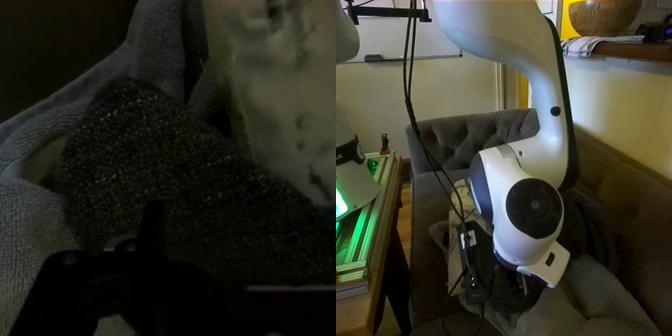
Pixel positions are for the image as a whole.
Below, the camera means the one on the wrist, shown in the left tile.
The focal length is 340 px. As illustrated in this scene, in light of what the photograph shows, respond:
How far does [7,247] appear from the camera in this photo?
0.563ft

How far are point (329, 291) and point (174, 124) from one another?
11.1cm

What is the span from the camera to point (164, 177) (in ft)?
0.593

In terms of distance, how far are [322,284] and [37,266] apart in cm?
14.0

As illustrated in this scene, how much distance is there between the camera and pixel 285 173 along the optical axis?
178 millimetres

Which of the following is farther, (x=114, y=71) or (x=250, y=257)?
(x=114, y=71)

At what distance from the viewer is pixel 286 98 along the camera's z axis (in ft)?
0.563

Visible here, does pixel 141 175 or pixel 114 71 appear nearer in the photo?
pixel 141 175

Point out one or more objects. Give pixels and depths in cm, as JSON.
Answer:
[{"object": "dark towel", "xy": [172, 172], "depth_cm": 18.0}]

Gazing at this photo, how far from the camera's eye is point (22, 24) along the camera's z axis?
26.1 centimetres

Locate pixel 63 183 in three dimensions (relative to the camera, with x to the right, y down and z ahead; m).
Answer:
(-0.058, 0.009, 0.194)

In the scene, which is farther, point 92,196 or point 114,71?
point 114,71

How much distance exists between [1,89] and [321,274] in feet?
0.782

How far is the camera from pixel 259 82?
0.179m

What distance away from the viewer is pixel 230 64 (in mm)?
192

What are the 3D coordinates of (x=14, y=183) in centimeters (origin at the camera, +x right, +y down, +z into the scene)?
(-8.1, 0.8, 18.9)

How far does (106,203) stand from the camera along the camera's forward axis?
0.188 meters

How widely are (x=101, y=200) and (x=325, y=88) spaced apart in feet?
0.422
